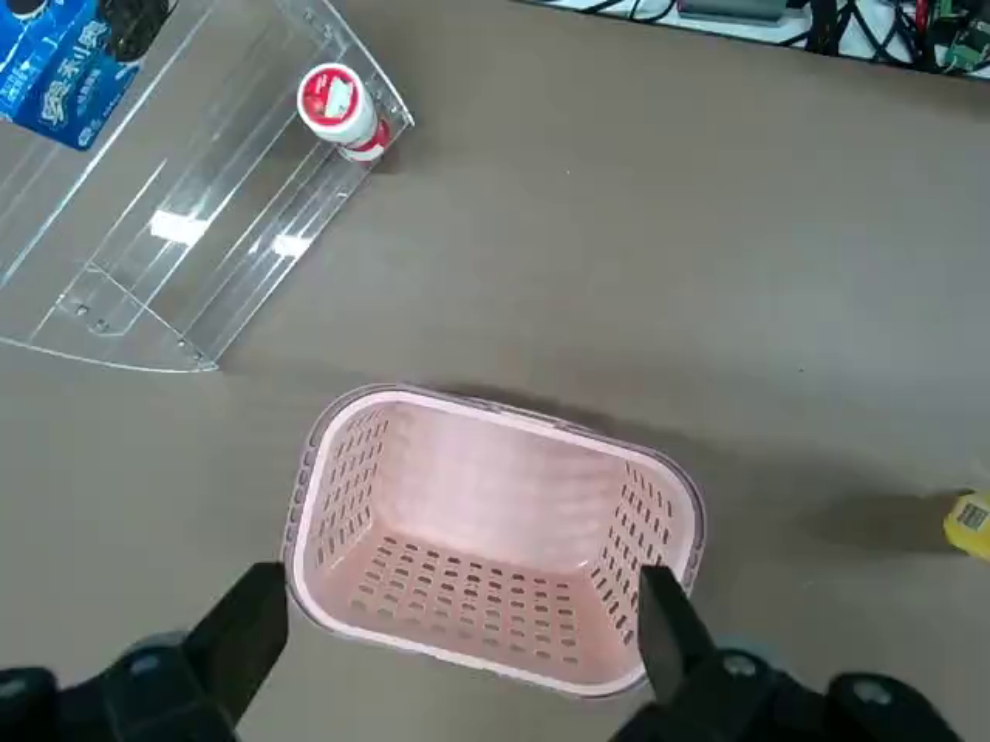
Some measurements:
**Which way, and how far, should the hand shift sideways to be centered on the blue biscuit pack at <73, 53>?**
From here, 9.3 inches left.

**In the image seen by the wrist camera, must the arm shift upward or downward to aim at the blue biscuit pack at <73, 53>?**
Looks like up.

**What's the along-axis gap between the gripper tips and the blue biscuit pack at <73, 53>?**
8.1 inches from the fingertips.

